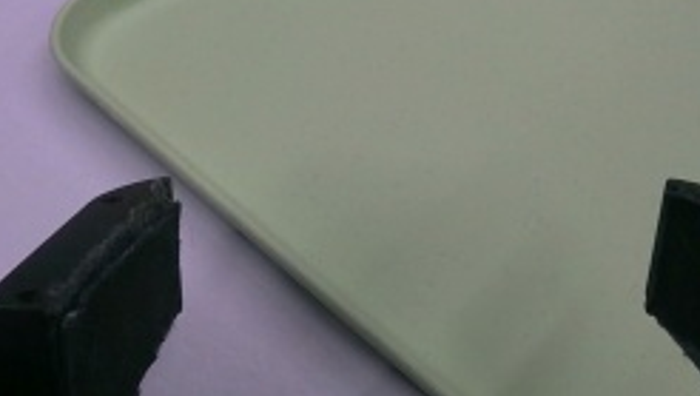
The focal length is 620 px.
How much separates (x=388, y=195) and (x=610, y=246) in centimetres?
6.4

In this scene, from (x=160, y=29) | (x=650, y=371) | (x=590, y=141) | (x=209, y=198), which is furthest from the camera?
(x=160, y=29)

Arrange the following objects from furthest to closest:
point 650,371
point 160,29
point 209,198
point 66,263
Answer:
1. point 160,29
2. point 209,198
3. point 650,371
4. point 66,263

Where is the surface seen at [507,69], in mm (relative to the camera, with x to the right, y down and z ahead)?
(55, -45, 214)

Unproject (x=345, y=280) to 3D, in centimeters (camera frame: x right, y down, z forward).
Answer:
(-0.1, 2.2, 16.6)

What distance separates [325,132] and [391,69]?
0.121ft

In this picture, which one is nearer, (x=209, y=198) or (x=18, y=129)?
(x=209, y=198)

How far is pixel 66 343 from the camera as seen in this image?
0.216 feet

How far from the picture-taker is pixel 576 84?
0.691 feet

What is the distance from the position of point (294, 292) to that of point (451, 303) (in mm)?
42

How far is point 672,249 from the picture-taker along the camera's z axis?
0.09 metres

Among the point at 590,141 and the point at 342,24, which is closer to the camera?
the point at 590,141

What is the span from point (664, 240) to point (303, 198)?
0.11 meters

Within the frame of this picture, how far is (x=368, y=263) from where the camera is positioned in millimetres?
168

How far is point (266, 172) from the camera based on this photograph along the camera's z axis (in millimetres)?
186

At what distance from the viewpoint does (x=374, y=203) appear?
0.587 feet

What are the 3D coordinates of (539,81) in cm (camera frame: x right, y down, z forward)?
(6.6, -4.1, 21.1)

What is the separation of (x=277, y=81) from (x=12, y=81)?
0.09 m

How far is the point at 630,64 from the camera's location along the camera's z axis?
21.8 centimetres

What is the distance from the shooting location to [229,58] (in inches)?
8.44

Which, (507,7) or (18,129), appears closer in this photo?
(18,129)

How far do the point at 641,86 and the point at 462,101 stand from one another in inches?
2.54

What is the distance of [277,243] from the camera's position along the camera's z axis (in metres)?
0.17
